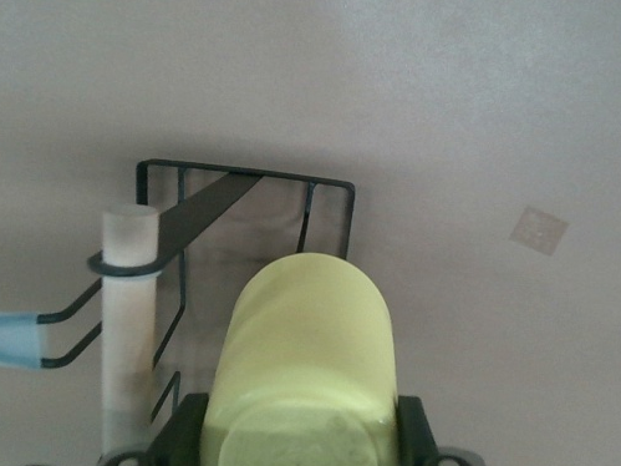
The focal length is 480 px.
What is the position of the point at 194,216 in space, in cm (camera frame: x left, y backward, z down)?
(4.1, -17.4, -0.6)

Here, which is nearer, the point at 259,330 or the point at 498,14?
the point at 259,330

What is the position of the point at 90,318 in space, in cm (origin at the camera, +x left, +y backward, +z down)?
(14.8, -33.0, 5.7)

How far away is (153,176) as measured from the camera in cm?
30.1

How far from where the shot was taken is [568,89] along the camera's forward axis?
0.269 m

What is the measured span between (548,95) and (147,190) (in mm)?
245

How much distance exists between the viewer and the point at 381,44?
0.892 ft

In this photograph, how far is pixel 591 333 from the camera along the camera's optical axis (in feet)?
1.000

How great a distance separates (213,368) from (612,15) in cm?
32.5

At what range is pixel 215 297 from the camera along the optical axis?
1.045 feet

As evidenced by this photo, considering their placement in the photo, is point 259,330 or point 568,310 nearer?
point 259,330

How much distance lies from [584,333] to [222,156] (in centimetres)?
26.0

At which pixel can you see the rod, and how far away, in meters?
(130, 305), 0.128 meters

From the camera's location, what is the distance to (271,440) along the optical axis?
0.420 ft

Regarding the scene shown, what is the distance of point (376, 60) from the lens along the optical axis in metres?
0.275

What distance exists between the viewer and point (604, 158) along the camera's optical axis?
27.7 cm

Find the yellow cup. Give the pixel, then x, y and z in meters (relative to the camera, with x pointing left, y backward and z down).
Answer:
(303, 404), at (0.002, -0.126, 0.045)

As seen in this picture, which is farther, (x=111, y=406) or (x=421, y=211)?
(x=421, y=211)

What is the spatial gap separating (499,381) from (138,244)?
0.912ft
